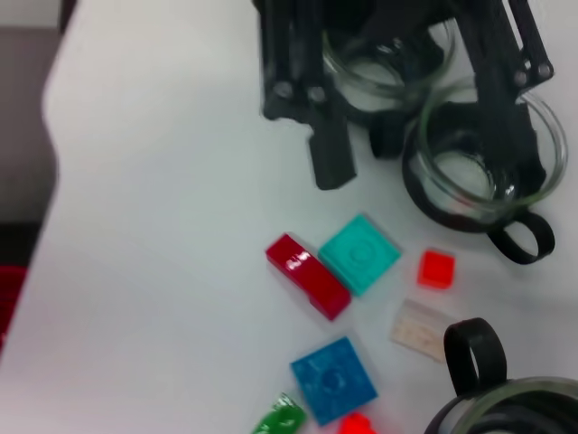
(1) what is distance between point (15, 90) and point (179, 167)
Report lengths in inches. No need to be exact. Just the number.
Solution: 18
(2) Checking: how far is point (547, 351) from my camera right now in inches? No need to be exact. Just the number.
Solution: 11
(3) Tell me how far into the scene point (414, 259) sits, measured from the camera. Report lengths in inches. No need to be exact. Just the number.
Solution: 12
